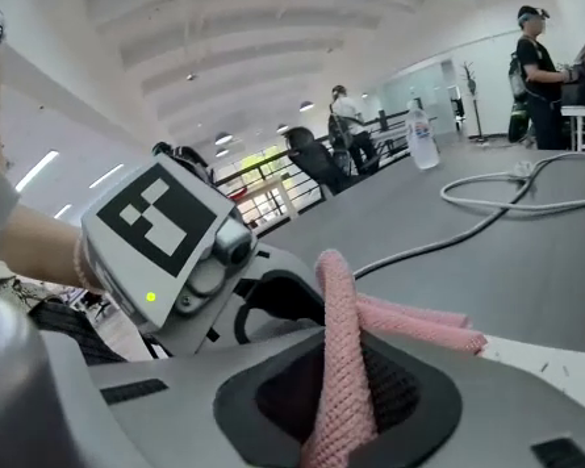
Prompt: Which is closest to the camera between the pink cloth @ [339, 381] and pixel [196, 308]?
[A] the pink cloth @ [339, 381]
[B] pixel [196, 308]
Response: [A] the pink cloth @ [339, 381]

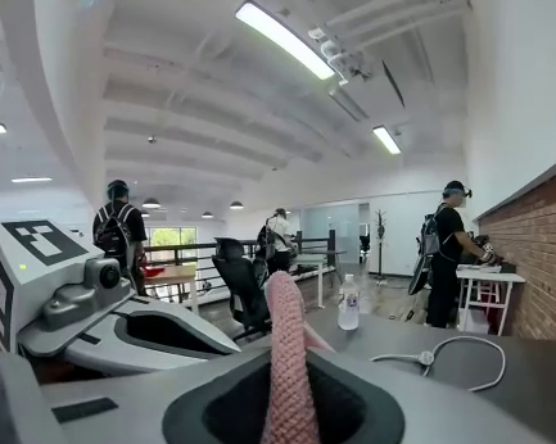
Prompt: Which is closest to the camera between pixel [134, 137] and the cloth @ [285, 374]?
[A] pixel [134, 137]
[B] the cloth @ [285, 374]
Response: [B] the cloth @ [285, 374]

